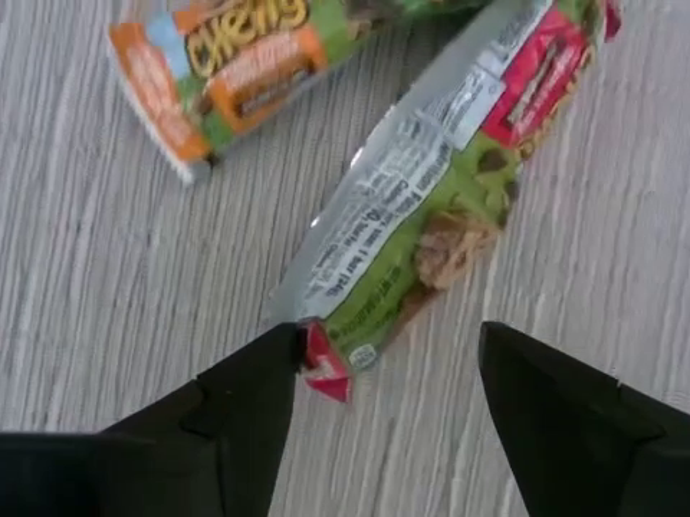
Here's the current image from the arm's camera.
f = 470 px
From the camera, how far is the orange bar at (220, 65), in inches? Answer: Close to 4.6 in.
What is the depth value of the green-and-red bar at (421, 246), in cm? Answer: The camera is 12.1 cm from the green-and-red bar at (421, 246).
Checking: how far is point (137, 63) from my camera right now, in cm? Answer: Somewhere near 12.0 cm.
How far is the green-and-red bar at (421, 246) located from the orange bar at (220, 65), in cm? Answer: Around 6.9 cm, point to point.
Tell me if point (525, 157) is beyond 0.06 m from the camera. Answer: yes
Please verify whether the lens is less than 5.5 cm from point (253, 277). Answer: no
